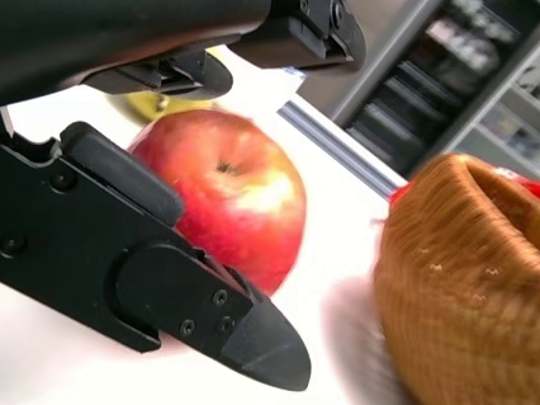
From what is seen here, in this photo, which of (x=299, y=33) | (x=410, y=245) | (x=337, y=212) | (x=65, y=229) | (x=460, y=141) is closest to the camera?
(x=65, y=229)

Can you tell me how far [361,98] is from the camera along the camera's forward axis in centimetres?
352.5

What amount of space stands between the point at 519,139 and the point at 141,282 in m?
3.650

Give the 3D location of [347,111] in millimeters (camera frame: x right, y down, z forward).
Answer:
(559, -657, 3577)

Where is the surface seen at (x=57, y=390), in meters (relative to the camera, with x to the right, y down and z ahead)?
(-0.062, 0.054, 0.149)

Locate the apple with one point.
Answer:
[226,188]

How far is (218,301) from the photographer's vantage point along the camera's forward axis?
104 mm

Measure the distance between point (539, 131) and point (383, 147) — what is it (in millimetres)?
1011

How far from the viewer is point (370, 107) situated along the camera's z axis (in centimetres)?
353.2

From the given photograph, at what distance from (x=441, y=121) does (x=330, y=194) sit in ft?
10.893

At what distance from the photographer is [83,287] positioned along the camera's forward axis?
0.088m

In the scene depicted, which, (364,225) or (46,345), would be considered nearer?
(46,345)

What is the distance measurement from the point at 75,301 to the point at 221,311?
2.9cm

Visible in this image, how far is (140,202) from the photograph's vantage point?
3.75 inches

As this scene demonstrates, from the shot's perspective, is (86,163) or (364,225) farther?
(364,225)

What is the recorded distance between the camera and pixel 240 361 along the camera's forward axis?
111mm

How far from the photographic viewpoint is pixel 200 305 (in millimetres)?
102

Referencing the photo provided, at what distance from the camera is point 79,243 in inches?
3.38
